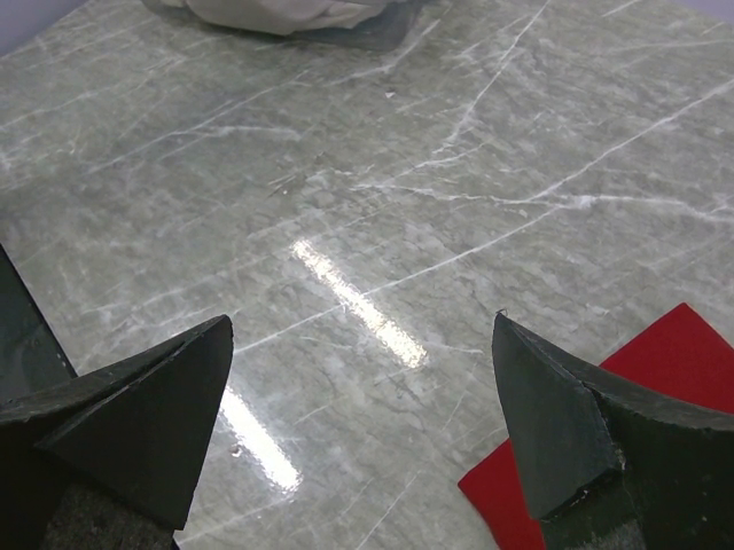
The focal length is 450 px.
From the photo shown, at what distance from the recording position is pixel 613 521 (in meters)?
0.07

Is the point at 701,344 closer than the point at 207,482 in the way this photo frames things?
Yes

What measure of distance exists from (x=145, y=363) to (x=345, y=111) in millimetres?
435

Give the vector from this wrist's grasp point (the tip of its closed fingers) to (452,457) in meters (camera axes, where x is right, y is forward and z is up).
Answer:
(0.061, 0.179, -0.117)

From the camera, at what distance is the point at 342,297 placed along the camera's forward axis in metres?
0.40

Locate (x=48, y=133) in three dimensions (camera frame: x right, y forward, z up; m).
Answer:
(-0.404, 0.550, 0.172)

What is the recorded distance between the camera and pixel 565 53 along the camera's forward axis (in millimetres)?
478

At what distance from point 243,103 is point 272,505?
0.42 m

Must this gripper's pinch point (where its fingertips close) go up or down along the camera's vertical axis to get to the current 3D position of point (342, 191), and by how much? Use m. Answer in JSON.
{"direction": "up", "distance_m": 0.098}

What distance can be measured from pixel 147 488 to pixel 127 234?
431mm

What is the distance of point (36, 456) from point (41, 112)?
67.2 centimetres

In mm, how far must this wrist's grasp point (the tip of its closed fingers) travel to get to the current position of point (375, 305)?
239

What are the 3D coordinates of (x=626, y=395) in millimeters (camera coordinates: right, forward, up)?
(47, 83, -23)

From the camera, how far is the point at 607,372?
9.6 centimetres

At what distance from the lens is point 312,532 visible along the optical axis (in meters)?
0.32

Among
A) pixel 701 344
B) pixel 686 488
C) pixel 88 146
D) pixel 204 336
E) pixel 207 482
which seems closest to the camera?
pixel 686 488

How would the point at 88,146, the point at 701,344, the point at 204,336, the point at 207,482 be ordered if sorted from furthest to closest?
the point at 88,146 > the point at 207,482 > the point at 701,344 > the point at 204,336

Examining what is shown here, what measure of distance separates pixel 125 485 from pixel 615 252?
386 mm

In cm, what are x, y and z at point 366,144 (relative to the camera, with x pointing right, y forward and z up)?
(-1.0, 46.5, 13.2)

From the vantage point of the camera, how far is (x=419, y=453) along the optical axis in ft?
1.09

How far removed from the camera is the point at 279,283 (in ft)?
1.35

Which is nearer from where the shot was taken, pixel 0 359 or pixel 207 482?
pixel 207 482

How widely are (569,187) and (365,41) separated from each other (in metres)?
0.30

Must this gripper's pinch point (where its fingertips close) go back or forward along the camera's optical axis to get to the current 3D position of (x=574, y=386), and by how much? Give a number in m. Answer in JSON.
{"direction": "back", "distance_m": 0.061}

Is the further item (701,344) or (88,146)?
(88,146)

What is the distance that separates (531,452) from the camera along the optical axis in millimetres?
111

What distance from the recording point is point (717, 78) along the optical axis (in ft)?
1.43
